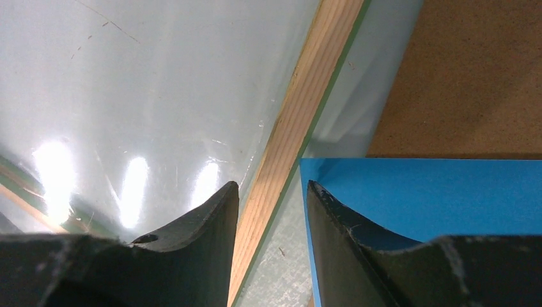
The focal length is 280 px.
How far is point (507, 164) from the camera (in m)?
0.119
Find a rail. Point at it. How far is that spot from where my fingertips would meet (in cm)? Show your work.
Where the fingertips would meet: pixel (272, 186), depth ≈ 14.9 cm
Rail: pixel (300, 115), depth ≈ 14.0 cm
Forward = object depth − fingertip depth = 14.0 − 14.9 = -0.9 cm
Right of the fingertips ≈ 1.4 cm
Down from the fingertips ≈ -3.7 cm
Total distance = √(forward² + right² + down²) = √((-0.9)² + 1.4² + (-3.7)²) = 4.1 cm
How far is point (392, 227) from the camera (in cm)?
14.8
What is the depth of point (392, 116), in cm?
13.1
